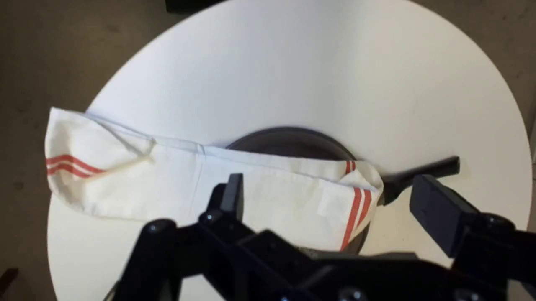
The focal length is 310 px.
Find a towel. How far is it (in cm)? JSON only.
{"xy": [285, 197], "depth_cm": 47.2}
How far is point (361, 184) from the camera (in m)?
0.482
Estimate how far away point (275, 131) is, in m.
0.504
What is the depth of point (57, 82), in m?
1.225
